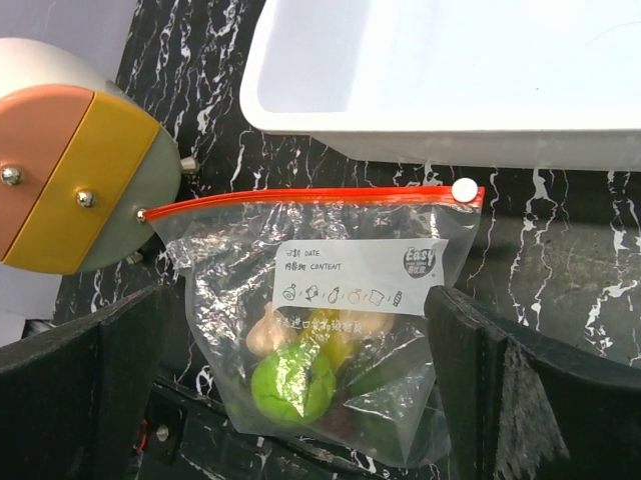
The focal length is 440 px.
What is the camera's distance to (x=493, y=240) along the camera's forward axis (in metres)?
0.378

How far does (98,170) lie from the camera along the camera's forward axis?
0.482m

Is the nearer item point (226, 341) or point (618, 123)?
point (618, 123)

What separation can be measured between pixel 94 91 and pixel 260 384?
34.0 cm

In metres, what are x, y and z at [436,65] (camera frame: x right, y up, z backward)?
(0.117, 0.177, -0.439)

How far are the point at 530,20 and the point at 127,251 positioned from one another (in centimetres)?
52.8

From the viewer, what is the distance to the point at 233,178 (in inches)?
22.08

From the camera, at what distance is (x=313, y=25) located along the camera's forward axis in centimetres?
41.3

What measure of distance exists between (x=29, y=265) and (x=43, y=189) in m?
0.098

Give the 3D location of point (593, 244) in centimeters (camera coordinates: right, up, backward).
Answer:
(21.4, -0.4, -33.7)

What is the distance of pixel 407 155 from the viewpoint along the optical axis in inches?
15.20

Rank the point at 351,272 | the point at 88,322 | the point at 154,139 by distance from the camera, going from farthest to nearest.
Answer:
the point at 154,139 → the point at 351,272 → the point at 88,322

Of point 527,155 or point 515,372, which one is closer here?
point 515,372

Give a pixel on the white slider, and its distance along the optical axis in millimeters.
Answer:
(465, 189), 276 millimeters

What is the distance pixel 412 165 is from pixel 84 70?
15.08 inches

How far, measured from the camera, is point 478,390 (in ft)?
0.334

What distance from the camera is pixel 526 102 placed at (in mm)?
385

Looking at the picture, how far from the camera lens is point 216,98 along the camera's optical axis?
0.612 m
